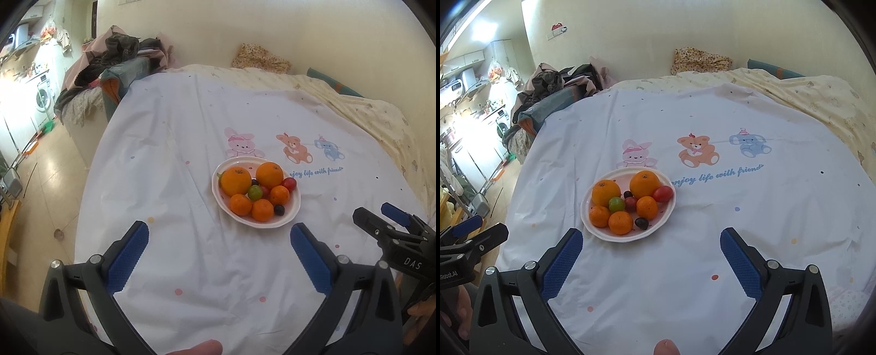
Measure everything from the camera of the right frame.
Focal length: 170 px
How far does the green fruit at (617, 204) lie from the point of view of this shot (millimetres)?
It's roughly 309 millimetres from the lens.
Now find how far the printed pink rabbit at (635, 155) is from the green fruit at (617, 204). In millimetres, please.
Roughly 192 millimetres.
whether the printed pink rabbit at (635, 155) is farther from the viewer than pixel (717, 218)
Yep.
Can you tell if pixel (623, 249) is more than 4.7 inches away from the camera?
Yep.
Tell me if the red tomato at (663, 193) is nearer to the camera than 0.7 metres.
Yep.
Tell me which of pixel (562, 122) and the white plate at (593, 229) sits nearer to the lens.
I'd say the white plate at (593, 229).
